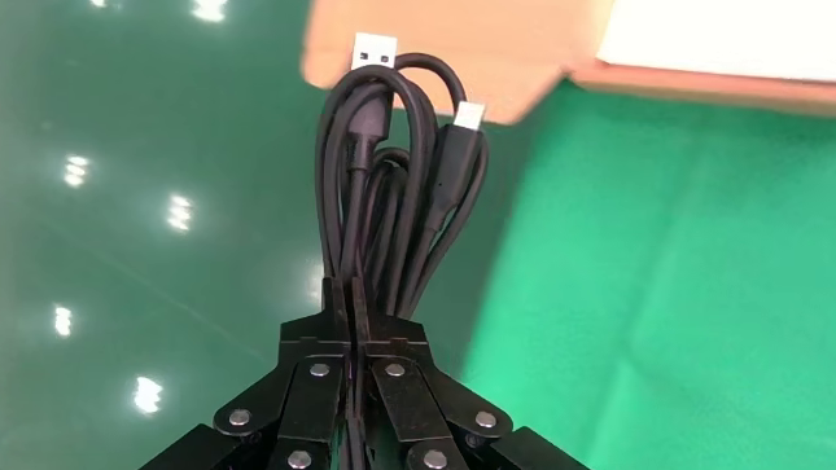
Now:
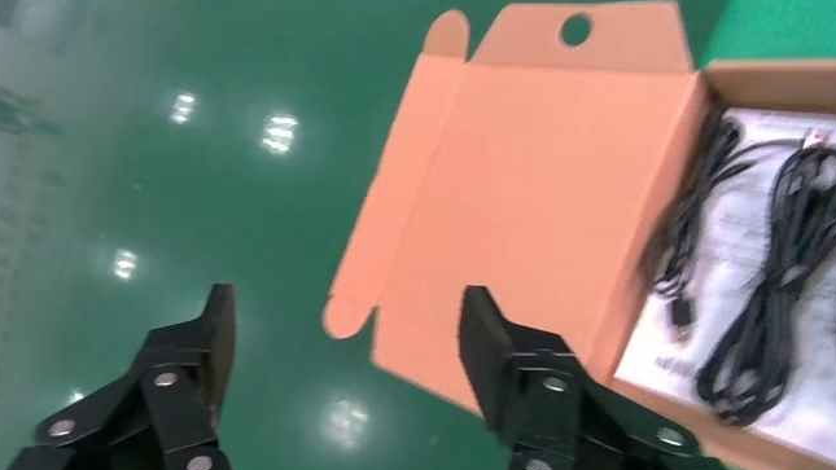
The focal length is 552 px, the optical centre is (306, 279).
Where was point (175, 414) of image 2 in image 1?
on the gripper
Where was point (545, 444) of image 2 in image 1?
on the gripper
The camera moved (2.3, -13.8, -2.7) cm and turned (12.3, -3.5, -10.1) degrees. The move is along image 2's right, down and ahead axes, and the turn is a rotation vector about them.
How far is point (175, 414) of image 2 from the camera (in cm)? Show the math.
Same point in image 1: it moves with the camera, so can't triangulate
Estimated depth ≈ 10.4 cm
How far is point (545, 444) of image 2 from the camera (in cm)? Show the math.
Same point in image 1: it moves with the camera, so can't triangulate
Estimated depth ≈ 9.7 cm
